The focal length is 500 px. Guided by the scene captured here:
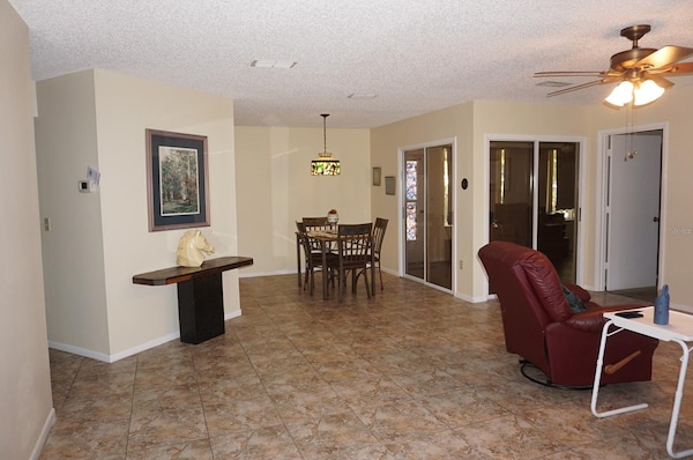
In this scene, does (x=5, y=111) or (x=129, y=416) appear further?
(x=129, y=416)

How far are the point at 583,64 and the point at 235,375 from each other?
12.2ft

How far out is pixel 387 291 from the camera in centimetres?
660

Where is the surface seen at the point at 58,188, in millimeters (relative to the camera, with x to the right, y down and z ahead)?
(-2380, -339, 4110)

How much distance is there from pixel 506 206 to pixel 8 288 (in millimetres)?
5198

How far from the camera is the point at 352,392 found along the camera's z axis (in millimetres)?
3400

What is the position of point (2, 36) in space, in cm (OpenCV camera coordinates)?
(-168, -95, 243)

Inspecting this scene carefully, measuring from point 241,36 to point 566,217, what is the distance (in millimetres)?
4897

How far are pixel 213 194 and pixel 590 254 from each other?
15.7 ft

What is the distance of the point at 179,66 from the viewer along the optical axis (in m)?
3.91

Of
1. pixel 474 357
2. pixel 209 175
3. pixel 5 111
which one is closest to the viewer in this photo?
pixel 5 111

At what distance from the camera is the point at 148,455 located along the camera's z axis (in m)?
2.62

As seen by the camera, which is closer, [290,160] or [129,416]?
[129,416]

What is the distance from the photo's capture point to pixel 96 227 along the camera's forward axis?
396 centimetres

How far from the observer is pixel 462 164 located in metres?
5.96

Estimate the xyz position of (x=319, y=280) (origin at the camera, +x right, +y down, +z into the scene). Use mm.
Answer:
(-410, 758, 7554)

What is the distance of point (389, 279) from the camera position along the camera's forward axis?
751 centimetres

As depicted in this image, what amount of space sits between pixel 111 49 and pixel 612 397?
13.3 feet

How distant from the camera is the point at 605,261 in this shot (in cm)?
643

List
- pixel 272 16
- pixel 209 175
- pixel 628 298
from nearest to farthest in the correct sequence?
pixel 272 16 → pixel 209 175 → pixel 628 298

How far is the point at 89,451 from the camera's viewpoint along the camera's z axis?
2.68 metres

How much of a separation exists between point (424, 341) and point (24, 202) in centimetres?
323

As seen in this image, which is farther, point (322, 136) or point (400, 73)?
point (322, 136)
